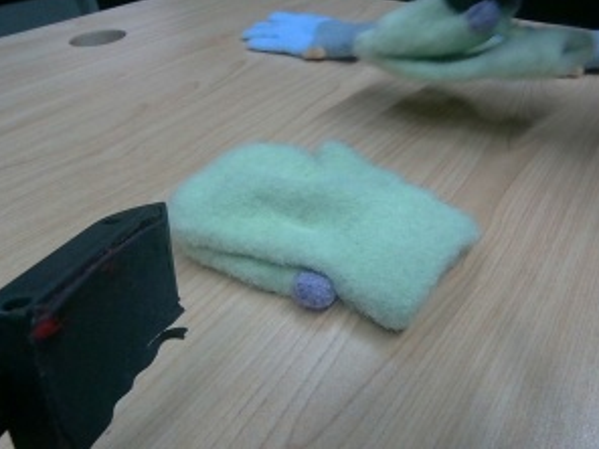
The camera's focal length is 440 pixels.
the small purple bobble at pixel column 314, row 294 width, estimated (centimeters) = 1.5
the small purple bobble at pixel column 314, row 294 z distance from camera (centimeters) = 15.0
